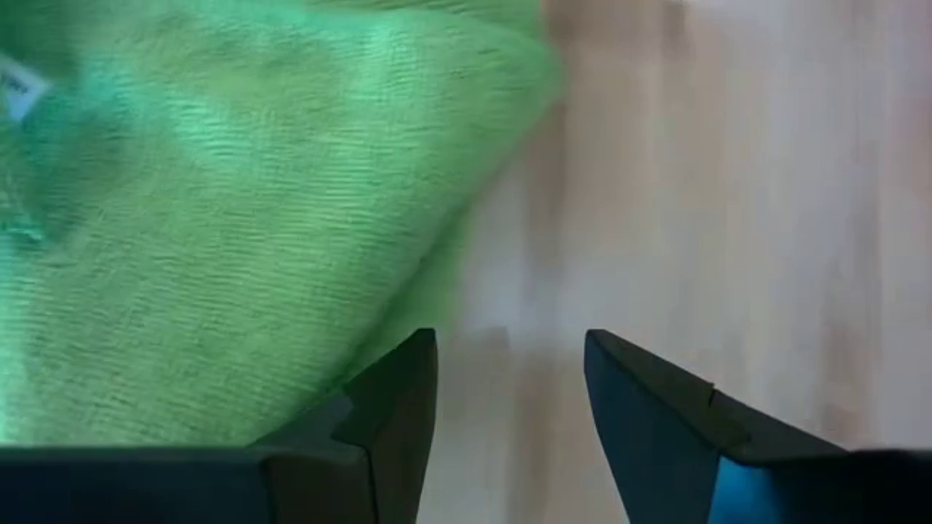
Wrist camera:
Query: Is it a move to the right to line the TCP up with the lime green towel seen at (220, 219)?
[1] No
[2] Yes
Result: [1]
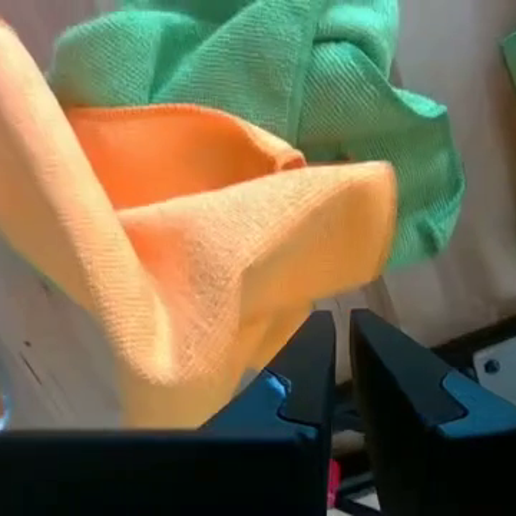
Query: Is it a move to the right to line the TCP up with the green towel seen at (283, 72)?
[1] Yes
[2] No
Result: [2]
